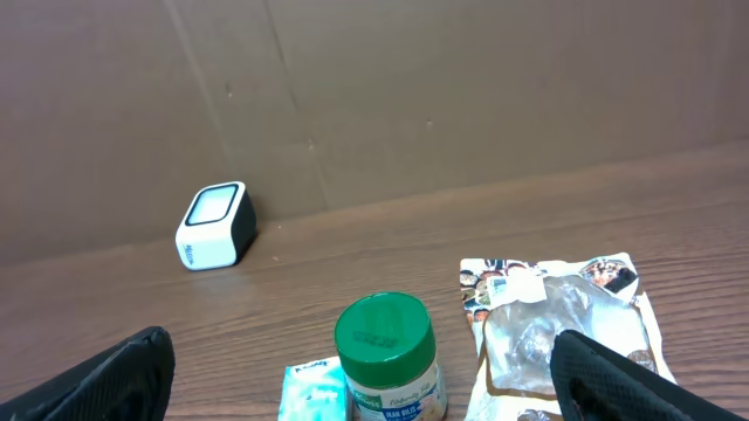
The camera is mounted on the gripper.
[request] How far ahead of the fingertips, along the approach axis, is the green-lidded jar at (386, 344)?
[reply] Estimated 106 millimetres.
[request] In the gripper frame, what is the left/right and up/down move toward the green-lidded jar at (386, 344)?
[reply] You'd move 9 millimetres to the right and 101 millimetres down.
